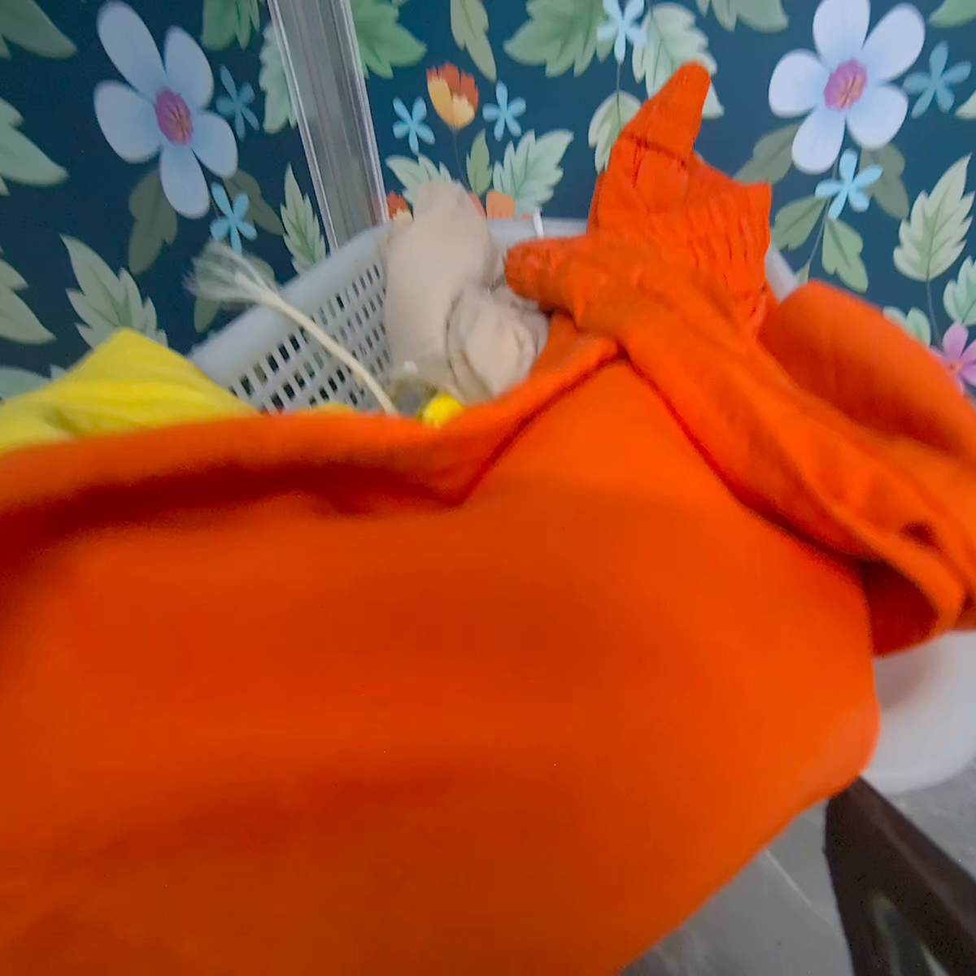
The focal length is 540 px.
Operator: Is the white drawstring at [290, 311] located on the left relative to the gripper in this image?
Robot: Yes.
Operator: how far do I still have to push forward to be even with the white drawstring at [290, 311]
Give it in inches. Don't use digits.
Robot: Eight inches.
